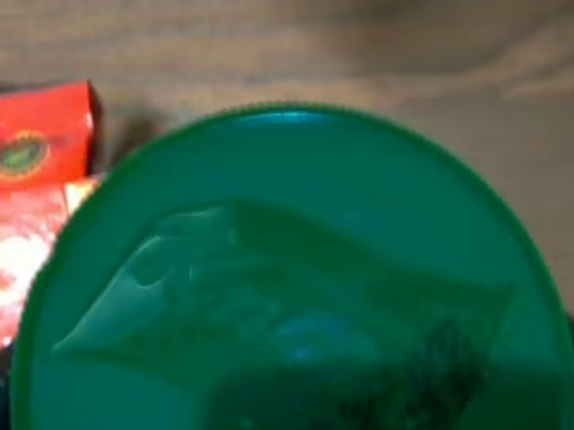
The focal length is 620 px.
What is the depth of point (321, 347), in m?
0.065
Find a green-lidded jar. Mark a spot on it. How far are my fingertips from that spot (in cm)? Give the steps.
Where the fingertips would meet: pixel (277, 359), depth ≈ 9.5 cm
Green-lidded jar: pixel (294, 317), depth ≈ 6.6 cm
Forward = object depth - fingertip depth = 6.6 - 9.5 = -2.9 cm
Right of the fingertips ≈ 0.2 cm
Down from the fingertips ≈ -1.5 cm
Straight-line distance = sqrt(forward^2 + right^2 + down^2) = sqrt((-2.9)^2 + 0.2^2 + (-1.5)^2) = 3.3 cm
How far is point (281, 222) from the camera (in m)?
0.069
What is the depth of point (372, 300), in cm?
6.7
